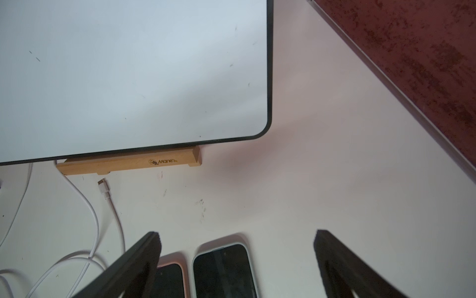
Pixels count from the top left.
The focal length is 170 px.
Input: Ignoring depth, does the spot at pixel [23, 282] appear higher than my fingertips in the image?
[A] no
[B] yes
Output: [A]
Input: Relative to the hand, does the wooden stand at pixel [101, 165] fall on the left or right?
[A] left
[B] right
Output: [A]
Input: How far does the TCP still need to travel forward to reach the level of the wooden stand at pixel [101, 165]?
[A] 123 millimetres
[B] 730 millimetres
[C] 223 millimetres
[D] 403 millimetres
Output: [A]
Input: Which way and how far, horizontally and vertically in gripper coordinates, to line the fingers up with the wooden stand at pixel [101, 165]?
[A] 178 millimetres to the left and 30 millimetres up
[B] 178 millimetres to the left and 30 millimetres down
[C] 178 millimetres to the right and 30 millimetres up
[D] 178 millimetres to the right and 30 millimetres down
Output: [B]
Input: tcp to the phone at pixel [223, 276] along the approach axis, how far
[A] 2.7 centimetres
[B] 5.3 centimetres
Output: [B]
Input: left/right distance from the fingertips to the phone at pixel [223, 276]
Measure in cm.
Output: 1.5 centimetres to the left.
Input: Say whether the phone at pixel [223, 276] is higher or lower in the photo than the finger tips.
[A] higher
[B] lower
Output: [B]
